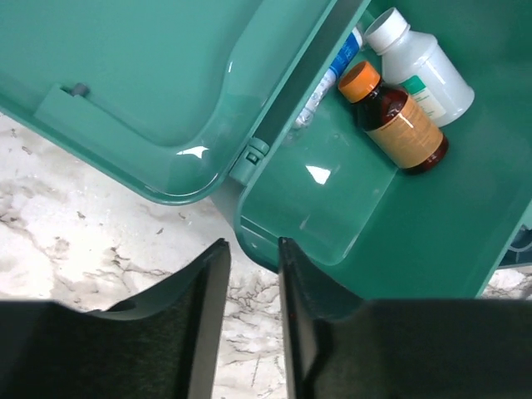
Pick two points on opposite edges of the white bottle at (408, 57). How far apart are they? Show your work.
Physical size ~ 10.4 cm
Endpoints: (370, 26), (468, 107)
Size in the image = sqrt((468 - 370)**2 + (107 - 26)**2) = 127 px
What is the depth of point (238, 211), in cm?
13.4
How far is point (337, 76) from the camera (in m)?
0.243
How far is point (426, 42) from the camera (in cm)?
24.3
